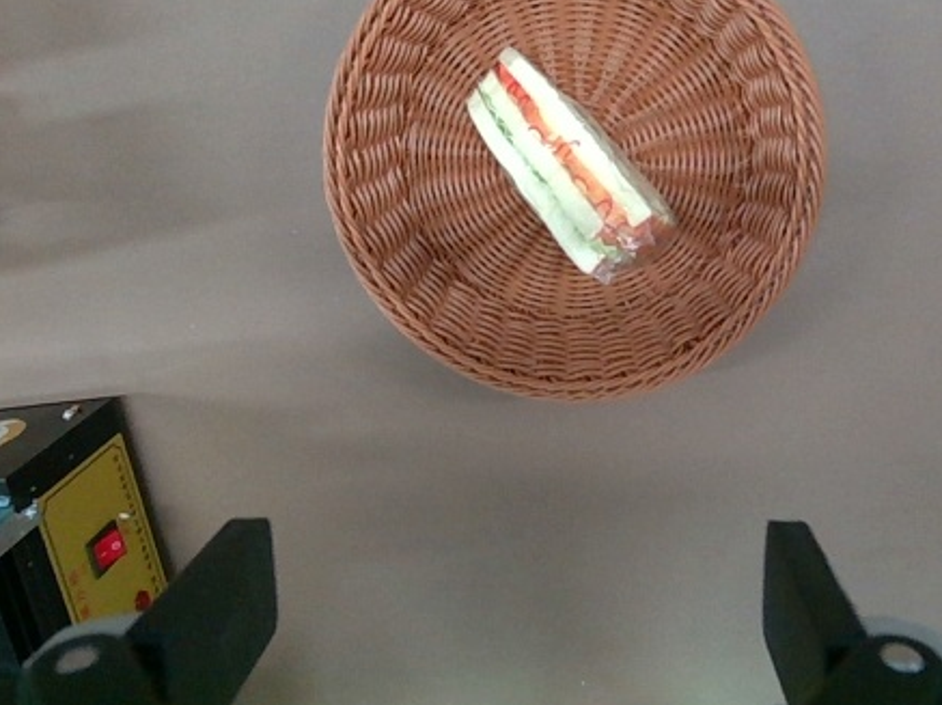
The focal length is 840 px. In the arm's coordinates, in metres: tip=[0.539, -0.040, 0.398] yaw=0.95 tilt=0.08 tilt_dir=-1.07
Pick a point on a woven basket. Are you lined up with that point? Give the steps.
Woven basket: pixel (641, 18)
Going straight down, the gripper lands at: (578, 243)
Error right in the image ≈ 0.036 m
Error up in the image ≈ 0.115 m
Image right, in the arm's axes = (cos(yaw), sin(yaw)) = (cos(0.95), sin(0.95)) = (0.582, 0.813)
Image up, in the arm's axes = (-sin(yaw), cos(yaw)) = (-0.813, 0.582)
Move = error right × image right + error up × image up = 0.036 × (0.582, 0.813) + 0.115 × (-0.813, 0.582) = (-0.073, 0.096) m
Target = tip + move = (0.539, -0.040) + (-0.073, 0.096) = (0.466, 0.056) m
Length of the move = √((-0.073)² + 0.096²) = 0.121 m
Lined up (within 0.02 m)? 0.121 ≥ 0.02, so no
